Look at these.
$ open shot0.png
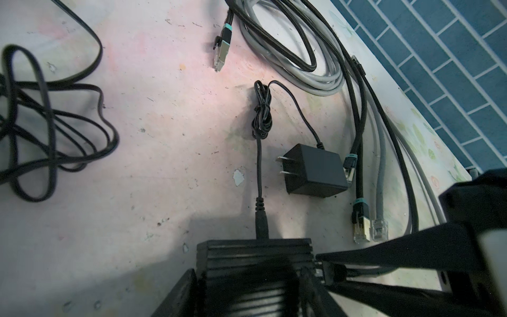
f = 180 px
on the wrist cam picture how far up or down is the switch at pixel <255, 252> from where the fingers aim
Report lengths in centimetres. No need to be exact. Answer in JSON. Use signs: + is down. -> {"down_cm": -1}
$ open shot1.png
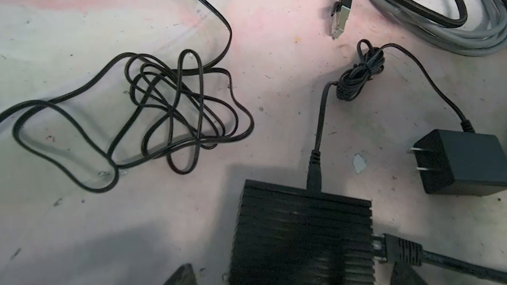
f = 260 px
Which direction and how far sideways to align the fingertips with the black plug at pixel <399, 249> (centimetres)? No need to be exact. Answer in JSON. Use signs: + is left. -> {"left_cm": -6}
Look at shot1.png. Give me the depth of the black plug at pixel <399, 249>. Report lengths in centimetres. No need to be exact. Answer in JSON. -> {"value_cm": 14}
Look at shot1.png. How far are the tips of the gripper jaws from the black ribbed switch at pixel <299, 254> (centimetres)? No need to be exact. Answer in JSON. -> {"value_cm": 2}
